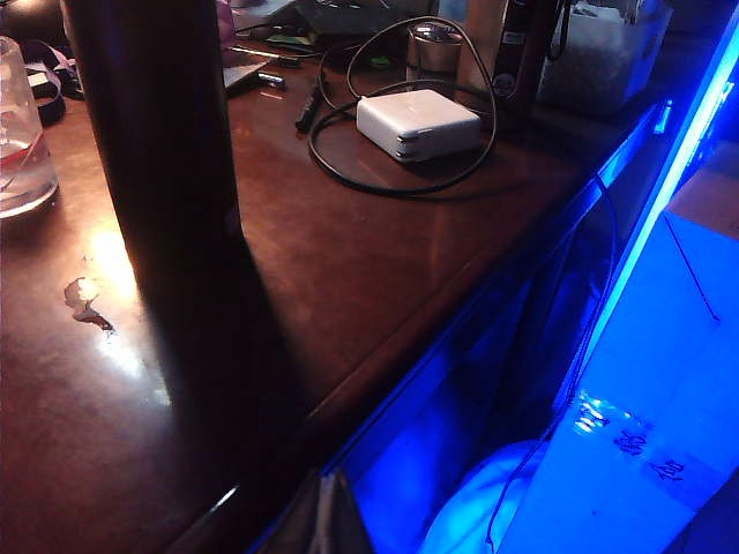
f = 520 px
(1) How far into the scene is the thermos @ (156,139), counting from the camera?
Solution: It's roughly 23.9 cm from the lens.
(2) Give me the range from the camera to the small puddle @ (87,302).
Solution: 26.7 cm or so.
(3) Say the depth of the spot at (661,369).
Solution: The camera is 35.3 cm from the spot at (661,369).
(4) Work out whether the white power adapter @ (416,126) or the cup @ (21,132) is the more distant one.
Solution: Farther: the white power adapter
(5) Compare the depth of the spot at (119,130) and the spot at (640,81). Which is farther?
Solution: The spot at (640,81) is more distant.
(6) In this picture, how far from the camera is the spot at (283,296)?
Solution: I'd say 28.0 cm.
(7) Please report the distance between the lens and the spot at (353,161).
Solution: Close to 41.5 cm.
